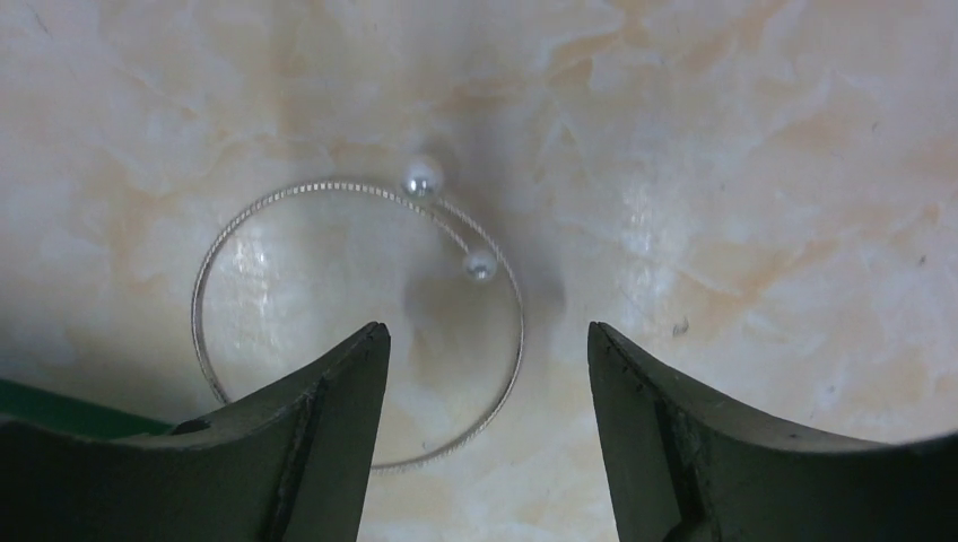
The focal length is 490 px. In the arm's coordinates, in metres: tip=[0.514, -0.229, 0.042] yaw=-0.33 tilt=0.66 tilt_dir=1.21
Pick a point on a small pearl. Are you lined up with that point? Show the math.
Small pearl: pixel (424, 180)
Where the gripper would land if lowered straight down: (486, 316)
Offset right in the picture ≈ -0.019 m
Offset up in the picture ≈ 0.046 m
Picture right, in the arm's axes = (cos(yaw), sin(yaw)) = (cos(-0.33), sin(-0.33)) = (0.946, -0.324)
Picture up, in the arm's axes = (-sin(yaw), cos(yaw)) = (0.324, 0.946)
Move = offset right · picture right + offset up · picture up = -0.019 · (0.946, -0.324) + 0.046 · (0.324, 0.946) = (-0.003, 0.050) m
Goal = tip + move = (0.514, -0.229) + (-0.003, 0.050) = (0.511, -0.179) m
Length of the move = √((-0.003)² + 0.050²) = 0.050 m
Lined up (within 0.02 m)? 0.050 ≥ 0.02, so no
